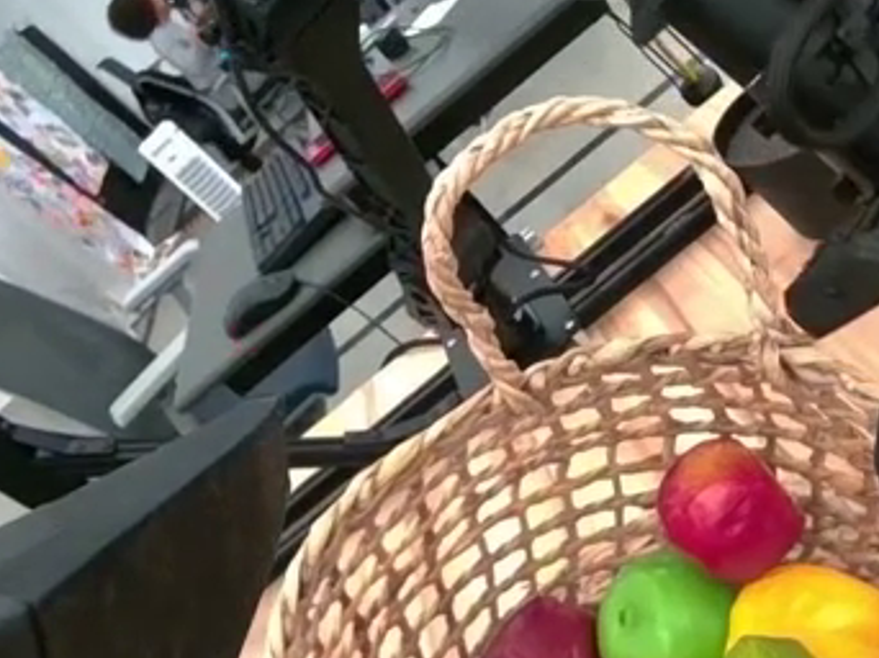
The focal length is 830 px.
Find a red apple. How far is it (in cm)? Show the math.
Location: (733, 520)
Opposite edges: (676, 462), (776, 561)
Apparent size = √((776 - 676)² + (561 - 462)²) = 141 px
Real size ≈ 6.2 cm
Depth = focal length · real size / apparent size = 830 · 6.2 / 141 = 36.5 cm
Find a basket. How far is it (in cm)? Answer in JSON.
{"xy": [499, 512], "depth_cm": 42.5}
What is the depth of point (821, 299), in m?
0.286
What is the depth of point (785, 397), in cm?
35.0
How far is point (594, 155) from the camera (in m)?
2.726
